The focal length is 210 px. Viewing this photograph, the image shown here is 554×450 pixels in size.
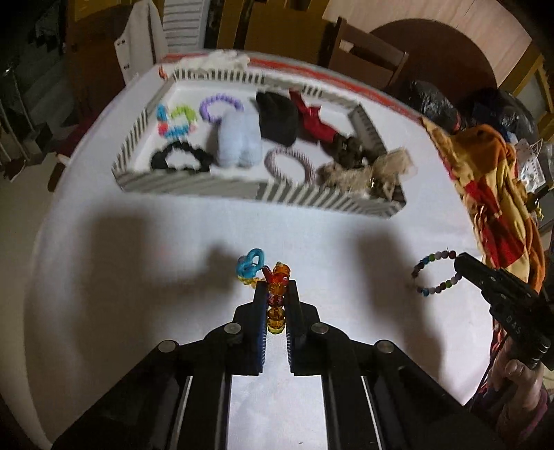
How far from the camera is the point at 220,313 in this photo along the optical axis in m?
0.165

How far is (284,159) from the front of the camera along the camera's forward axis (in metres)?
0.252

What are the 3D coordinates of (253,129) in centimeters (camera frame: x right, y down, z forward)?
(-2.6, -11.1, 20.9)

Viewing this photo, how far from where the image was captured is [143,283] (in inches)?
6.11

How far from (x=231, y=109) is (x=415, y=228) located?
0.327 meters

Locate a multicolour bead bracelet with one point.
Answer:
(437, 273)

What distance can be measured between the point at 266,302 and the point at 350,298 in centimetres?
13.4

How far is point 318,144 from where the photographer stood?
281 millimetres

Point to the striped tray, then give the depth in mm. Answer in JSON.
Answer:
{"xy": [194, 187], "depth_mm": 186}

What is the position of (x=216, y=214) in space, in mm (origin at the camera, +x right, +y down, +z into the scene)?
(-59, -18, 201)

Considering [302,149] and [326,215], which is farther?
[302,149]

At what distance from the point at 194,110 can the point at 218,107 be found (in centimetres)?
3.6

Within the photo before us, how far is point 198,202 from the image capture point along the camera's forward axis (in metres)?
0.200

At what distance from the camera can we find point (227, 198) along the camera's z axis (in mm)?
209

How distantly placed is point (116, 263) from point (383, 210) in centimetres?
29.7

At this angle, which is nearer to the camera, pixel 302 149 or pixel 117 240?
pixel 117 240

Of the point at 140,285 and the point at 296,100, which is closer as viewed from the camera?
the point at 140,285

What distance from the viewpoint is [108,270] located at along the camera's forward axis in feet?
0.487

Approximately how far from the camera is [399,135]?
0.393m
